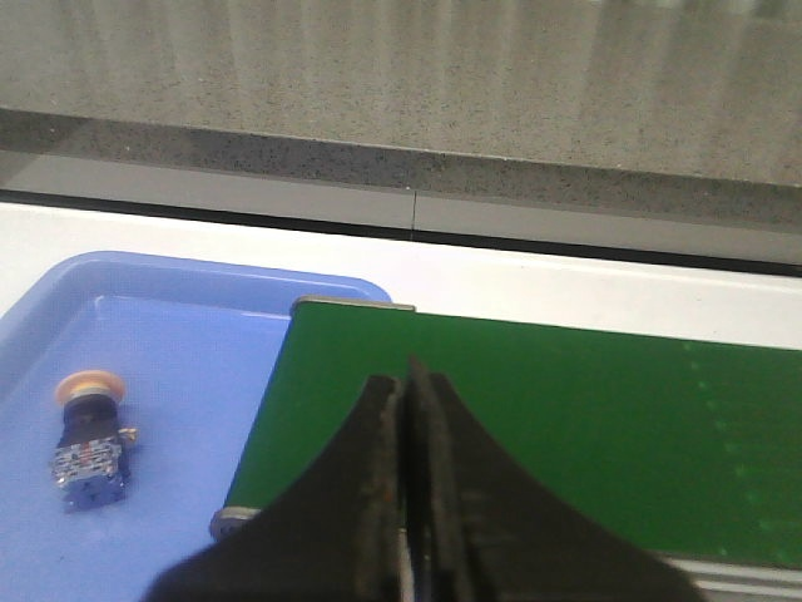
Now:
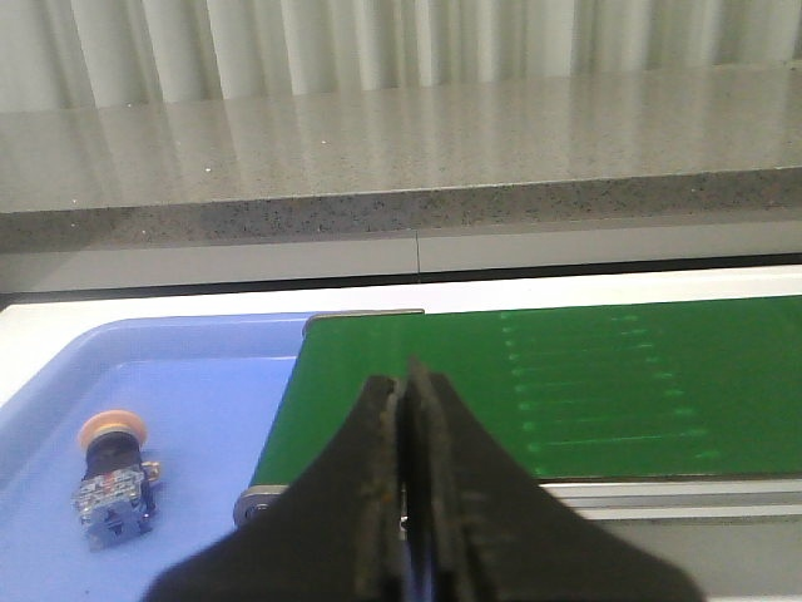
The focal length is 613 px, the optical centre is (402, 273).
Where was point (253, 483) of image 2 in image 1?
[231, 498]
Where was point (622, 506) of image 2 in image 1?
hidden
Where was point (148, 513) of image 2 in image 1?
[124, 482]
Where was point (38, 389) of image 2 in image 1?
[13, 327]
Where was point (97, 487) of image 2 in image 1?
[73, 457]
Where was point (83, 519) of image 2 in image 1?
[58, 487]
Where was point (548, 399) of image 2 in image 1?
[528, 440]
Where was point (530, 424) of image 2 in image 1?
hidden
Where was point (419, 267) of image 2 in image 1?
[414, 224]
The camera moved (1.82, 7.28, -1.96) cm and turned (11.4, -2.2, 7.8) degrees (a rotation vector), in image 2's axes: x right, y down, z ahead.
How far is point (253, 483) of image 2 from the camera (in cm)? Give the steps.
Same point in image 1: (231, 498)
Lens distortion: small
With the camera's turn undone = (231, 498) rotated by (-11.4, 2.2, -7.8) degrees = (283, 669)
Disparity in y = 669 - 483 = 186 px
Pixels from centre = 669 - 273 = 396 px
Depth = (focal length × move down - pixels from centre × move ahead) / disparity = (613 × 7.28 - 396 × (-1.96)) / 186 = (4462.64 - (-776.16)) / 186 = 5238.8 / 186 = 28.2 cm
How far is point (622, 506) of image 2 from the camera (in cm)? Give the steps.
Same point in image 1: hidden, so can't triangulate
Depth ≈ 26.3 cm
